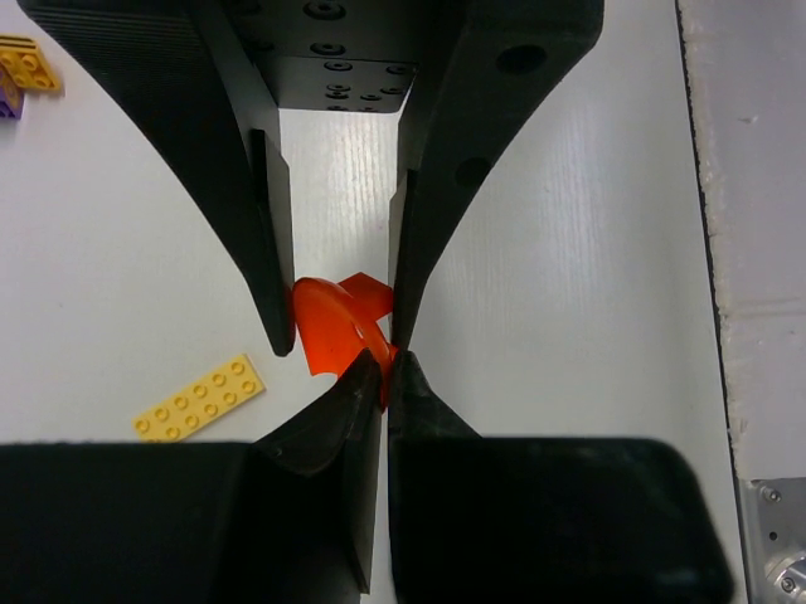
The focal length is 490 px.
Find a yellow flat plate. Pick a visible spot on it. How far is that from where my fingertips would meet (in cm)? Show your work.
Where the fingertips would meet: pixel (387, 362), depth ≈ 14.9 cm
Yellow flat plate: pixel (202, 397), depth ≈ 36.4 cm
Forward = object depth − fingertip depth = 36.4 − 14.9 = 21.5 cm
Right of the fingertips ≈ -14.6 cm
Down from the fingertips ≈ 5.0 cm
Total distance = √(forward² + right² + down²) = √(21.5² + (-14.6)² + 5.0²) = 26.5 cm
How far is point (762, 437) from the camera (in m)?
0.371
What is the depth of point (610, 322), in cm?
38.5
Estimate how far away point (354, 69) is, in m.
0.122
